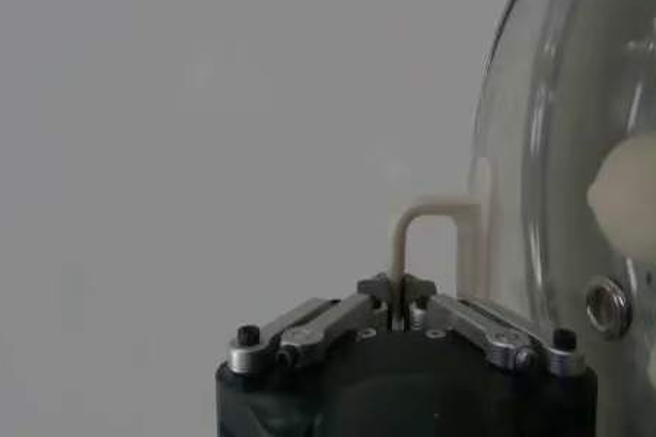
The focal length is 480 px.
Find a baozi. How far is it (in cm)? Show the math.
Position in the image: (650, 195)
Endpoints: (651, 133), (651, 264)
Span in pixels = 264 - 133 = 131 px
Physical span ~ 7.1 cm
Distance from the camera = focal length * physical span / span in pixels = 480 * 7.1 / 131 = 26.0 cm
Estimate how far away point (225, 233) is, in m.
0.584
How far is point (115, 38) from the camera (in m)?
0.554
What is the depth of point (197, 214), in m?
0.581
